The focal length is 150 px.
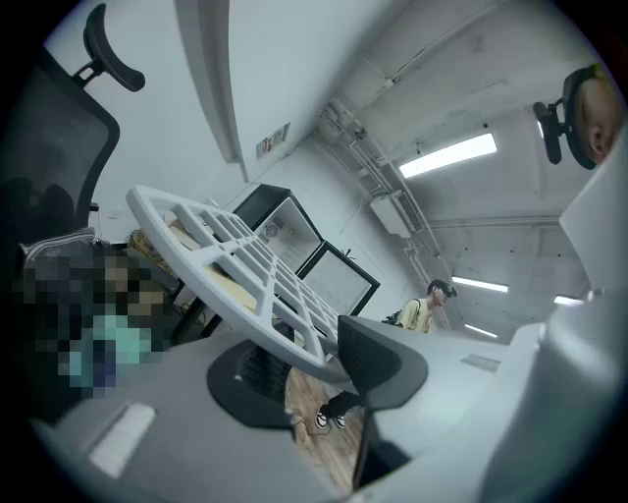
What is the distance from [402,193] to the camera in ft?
7.057

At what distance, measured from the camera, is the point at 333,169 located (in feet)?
8.448

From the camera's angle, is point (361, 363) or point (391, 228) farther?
point (391, 228)

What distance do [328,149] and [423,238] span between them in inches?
100.53

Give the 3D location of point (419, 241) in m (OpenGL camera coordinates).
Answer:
(2.167, 0.156, -2.724)

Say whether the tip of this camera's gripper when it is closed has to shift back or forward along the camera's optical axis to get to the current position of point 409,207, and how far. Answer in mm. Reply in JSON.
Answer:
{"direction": "forward", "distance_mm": 2151}

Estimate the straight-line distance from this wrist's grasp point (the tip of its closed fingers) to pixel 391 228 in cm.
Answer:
305.3

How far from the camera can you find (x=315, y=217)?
8.416 ft

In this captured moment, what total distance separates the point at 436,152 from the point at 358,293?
1.784 m

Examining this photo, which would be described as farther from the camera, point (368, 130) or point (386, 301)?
point (386, 301)

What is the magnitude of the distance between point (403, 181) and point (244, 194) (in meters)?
2.513

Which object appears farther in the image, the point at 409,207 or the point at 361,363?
the point at 409,207

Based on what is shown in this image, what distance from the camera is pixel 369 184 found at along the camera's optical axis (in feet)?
8.754

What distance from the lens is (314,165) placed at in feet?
8.139

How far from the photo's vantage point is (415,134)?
52.93 inches

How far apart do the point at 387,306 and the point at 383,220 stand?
1.972 m

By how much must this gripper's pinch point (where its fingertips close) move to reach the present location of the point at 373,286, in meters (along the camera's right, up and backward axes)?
(0.327, -0.166, -0.703)

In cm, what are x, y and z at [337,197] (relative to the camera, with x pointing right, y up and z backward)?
(39.8, 94.0, -264.6)

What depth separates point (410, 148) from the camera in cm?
154.1

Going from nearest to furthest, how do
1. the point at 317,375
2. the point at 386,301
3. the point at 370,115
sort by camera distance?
the point at 317,375
the point at 370,115
the point at 386,301

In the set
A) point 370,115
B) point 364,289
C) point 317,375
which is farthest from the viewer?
point 370,115

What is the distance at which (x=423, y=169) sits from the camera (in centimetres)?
150.2

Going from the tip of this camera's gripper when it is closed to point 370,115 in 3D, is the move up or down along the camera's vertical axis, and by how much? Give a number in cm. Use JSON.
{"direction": "up", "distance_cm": 180.0}

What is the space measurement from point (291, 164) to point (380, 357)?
110.53 inches

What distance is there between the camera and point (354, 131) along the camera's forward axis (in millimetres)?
1819

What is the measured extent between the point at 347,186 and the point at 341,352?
295.0 centimetres

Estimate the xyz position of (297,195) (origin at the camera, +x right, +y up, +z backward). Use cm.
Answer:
(-30.4, 92.2, -245.0)
